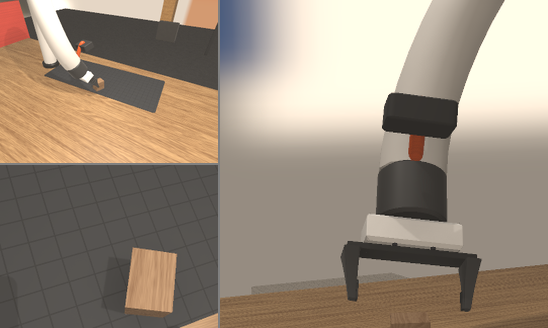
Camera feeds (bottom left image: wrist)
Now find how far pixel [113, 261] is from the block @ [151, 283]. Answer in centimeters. 5.5
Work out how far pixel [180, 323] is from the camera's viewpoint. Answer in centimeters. 17.7
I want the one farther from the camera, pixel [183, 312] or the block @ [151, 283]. pixel [183, 312]
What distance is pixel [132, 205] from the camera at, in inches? 8.6
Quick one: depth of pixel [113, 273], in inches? 7.7
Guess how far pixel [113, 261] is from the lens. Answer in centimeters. 19.9
